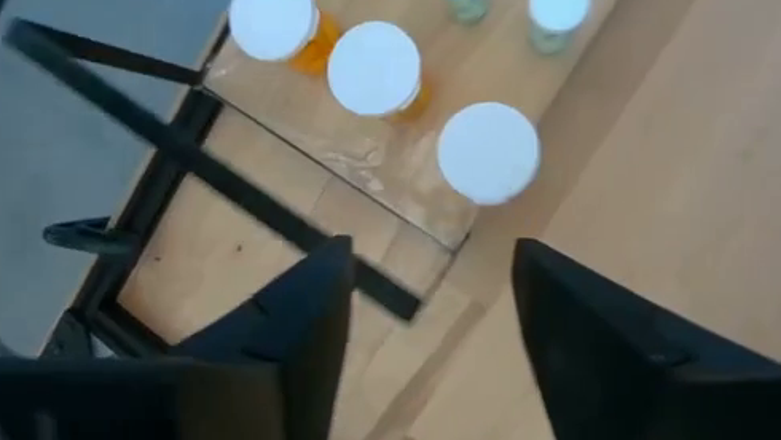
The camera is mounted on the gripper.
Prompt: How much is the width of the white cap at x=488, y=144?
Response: 46 mm

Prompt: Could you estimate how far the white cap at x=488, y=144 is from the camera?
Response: 237 mm

